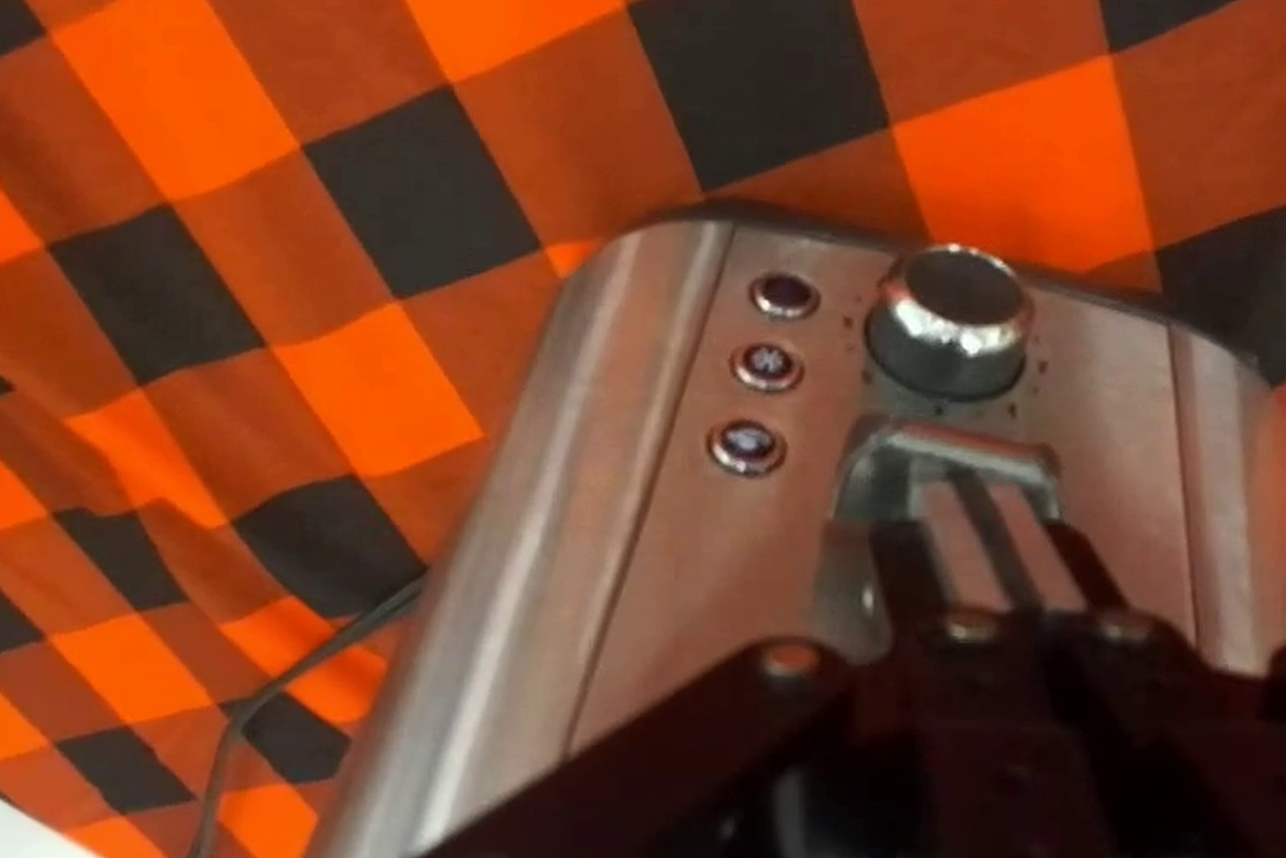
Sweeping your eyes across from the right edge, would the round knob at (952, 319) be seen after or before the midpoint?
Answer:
before
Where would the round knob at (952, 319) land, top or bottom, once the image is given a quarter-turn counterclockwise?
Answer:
top
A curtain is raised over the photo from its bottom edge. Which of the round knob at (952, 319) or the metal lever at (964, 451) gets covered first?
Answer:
the metal lever
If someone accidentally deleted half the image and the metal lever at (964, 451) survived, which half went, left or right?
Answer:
left
